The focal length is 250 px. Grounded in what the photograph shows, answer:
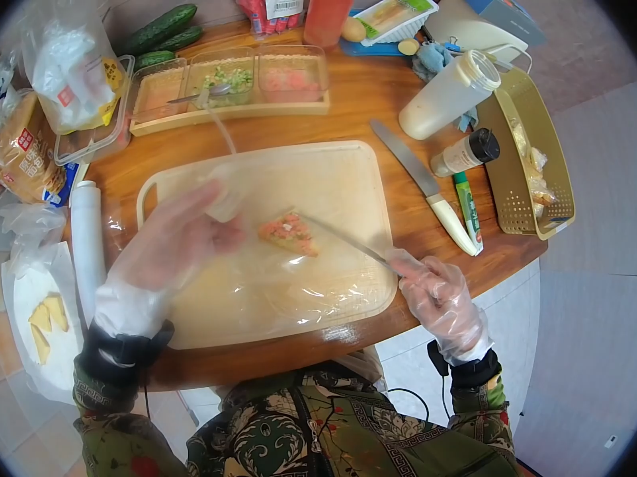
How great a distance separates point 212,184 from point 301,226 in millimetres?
121

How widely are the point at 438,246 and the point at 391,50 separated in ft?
1.14

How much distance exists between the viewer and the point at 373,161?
1.059 ft

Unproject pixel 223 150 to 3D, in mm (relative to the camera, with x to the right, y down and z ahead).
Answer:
(-125, -118, 292)

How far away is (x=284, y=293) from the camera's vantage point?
294mm

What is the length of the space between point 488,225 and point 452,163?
6.45 inches

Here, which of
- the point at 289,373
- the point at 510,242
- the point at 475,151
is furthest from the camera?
the point at 510,242

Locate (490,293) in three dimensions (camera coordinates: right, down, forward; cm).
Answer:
(109.8, 33.8, 125.3)

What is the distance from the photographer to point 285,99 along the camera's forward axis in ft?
0.95

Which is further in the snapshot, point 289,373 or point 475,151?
point 289,373

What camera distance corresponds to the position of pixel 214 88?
27.4 centimetres

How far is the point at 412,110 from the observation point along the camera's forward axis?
293 millimetres

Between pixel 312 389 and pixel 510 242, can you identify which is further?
pixel 510 242

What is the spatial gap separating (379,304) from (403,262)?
0.258 ft

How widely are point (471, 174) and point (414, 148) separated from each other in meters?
0.13

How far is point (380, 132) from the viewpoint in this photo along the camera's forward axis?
334mm

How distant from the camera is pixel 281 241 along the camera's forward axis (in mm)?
280

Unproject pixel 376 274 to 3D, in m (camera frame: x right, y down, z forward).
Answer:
(0.077, 0.047, 0.317)

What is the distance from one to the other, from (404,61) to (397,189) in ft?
0.86

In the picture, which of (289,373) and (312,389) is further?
(289,373)

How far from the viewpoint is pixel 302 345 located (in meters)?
0.30

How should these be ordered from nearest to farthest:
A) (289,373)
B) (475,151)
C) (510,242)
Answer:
(475,151) < (289,373) < (510,242)

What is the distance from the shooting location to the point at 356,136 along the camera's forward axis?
0.33 meters
